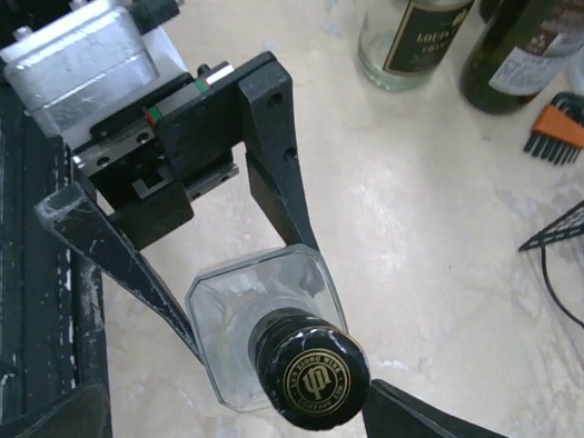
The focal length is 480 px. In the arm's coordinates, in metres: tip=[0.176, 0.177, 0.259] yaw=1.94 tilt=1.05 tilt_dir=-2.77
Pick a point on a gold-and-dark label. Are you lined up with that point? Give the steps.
Gold-and-dark label: at (316, 372)
Where the gripper would land if lowered vertically: (234, 402)
Error right in the picture ~ 0.022 m
Error up in the picture ~ 0.004 m
Picture right, in the arm's axes = (cos(yaw), sin(yaw)) = (cos(1.94), sin(1.94)) = (-0.361, 0.933)
Picture up, in the arm's axes = (-sin(yaw), cos(yaw)) = (-0.933, -0.361)
Move = error right * picture right + error up * picture up = 0.022 * (-0.361, 0.933) + 0.004 * (-0.933, -0.361) = (-0.012, 0.019) m
Target = tip + move = (0.176, 0.177) + (-0.012, 0.019) = (0.164, 0.196) m
Length of the move = sqrt((-0.012)**2 + 0.019**2) = 0.022 m
Lined up (within 0.02 m)? 0.022 >= 0.02, so no
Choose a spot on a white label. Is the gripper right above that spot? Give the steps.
White label: at (525, 72)
Where the gripper would land if lowered vertically: (234, 402)
Error right in the picture ~ 0.246 m
Error up in the picture ~ 0.273 m
Picture right, in the arm's axes = (cos(yaw), sin(yaw)) = (cos(1.94), sin(1.94)) = (-0.361, 0.933)
Picture up, in the arm's axes = (-sin(yaw), cos(yaw)) = (-0.933, -0.361)
Move = error right * picture right + error up * picture up = 0.246 * (-0.361, 0.933) + 0.273 * (-0.933, -0.361) = (-0.344, 0.131) m
Target = tip + move = (0.176, 0.177) + (-0.344, 0.131) = (-0.168, 0.308) m
Length of the move = sqrt((-0.344)**2 + 0.131**2) = 0.368 m
Lined up (within 0.02 m)? 0.368 >= 0.02, so no
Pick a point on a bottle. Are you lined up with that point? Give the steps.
Bottle: at (411, 27)
Where the gripper would land if lowered vertically: (234, 402)
Error right in the picture ~ 0.145 m
Error up in the picture ~ 0.300 m
Picture right, in the arm's axes = (cos(yaw), sin(yaw)) = (cos(1.94), sin(1.94)) = (-0.361, 0.933)
Picture up, in the arm's axes = (-sin(yaw), cos(yaw)) = (-0.933, -0.361)
Move = error right * picture right + error up * picture up = 0.145 * (-0.361, 0.933) + 0.300 * (-0.933, -0.361) = (-0.332, 0.027) m
Target = tip + move = (0.176, 0.177) + (-0.332, 0.027) = (-0.156, 0.204) m
Length of the move = sqrt((-0.332)**2 + 0.027**2) = 0.333 m
Lined up (within 0.02 m)? 0.333 >= 0.02, so no
